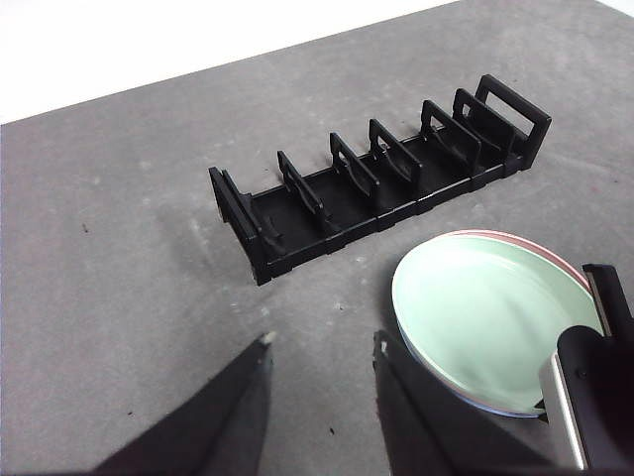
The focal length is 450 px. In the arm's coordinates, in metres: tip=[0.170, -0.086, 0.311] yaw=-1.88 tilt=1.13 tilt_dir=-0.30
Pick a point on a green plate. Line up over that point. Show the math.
Green plate: pixel (482, 306)
Spot straight below the gripper: below the image
Error right in the image ≈ 0.153 m
Error up in the image ≈ 0.207 m
Image right, in the arm's axes = (cos(yaw), sin(yaw)) = (cos(-1.88), sin(-1.88)) = (-0.304, -0.953)
Image up, in the arm's axes = (-sin(yaw), cos(yaw)) = (0.953, -0.304)
Move = error right × image right + error up × image up = 0.153 × (-0.304, -0.953) + 0.207 × (0.953, -0.304) = (0.151, -0.209) m
Goal = tip + move = (0.170, -0.086) + (0.151, -0.209) = (0.321, -0.295) m
Distance to move = √(0.151² + (-0.209)²) = 0.258 m
Lined up before moving (within 0.02 m)? 0.258 ≥ 0.02, so no
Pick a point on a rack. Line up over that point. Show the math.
Rack: pixel (304, 218)
Spot straight below the gripper: below the image
Error right in the image ≈ -0.034 m
Error up in the image ≈ 0.328 m
Image right, in the arm's axes = (cos(yaw), sin(yaw)) = (cos(-1.88), sin(-1.88)) = (-0.304, -0.953)
Image up, in the arm's axes = (-sin(yaw), cos(yaw)) = (0.953, -0.304)
Move = error right × image right + error up × image up = -0.034 × (-0.304, -0.953) + 0.328 × (0.953, -0.304) = (0.323, -0.067) m
Goal = tip + move = (0.170, -0.086) + (0.323, -0.067) = (0.493, -0.153) m
Distance to move = √(0.323² + (-0.067)²) = 0.330 m
Lined up before moving (within 0.02 m)? 0.330 ≥ 0.02, so no
